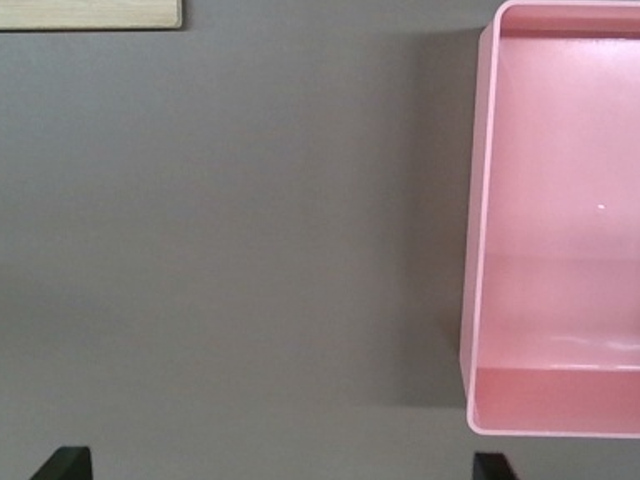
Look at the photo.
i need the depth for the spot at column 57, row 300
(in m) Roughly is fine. Approx. 0.60 m.
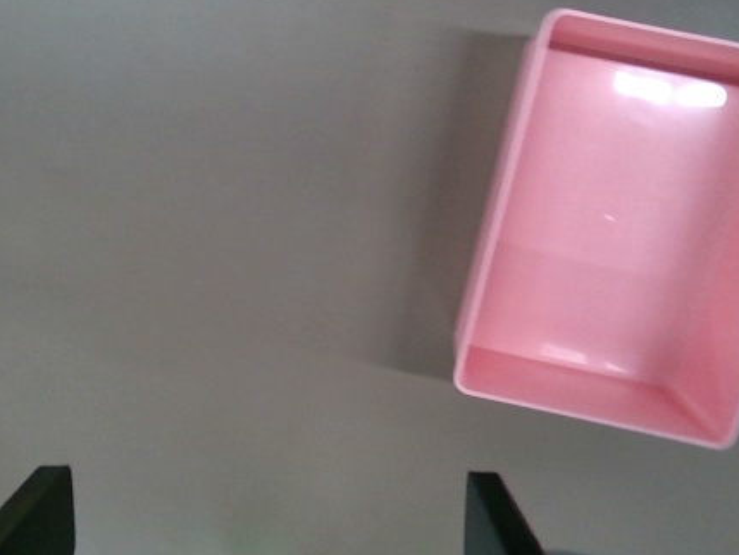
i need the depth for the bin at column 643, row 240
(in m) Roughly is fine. Approx. 0.65 m.
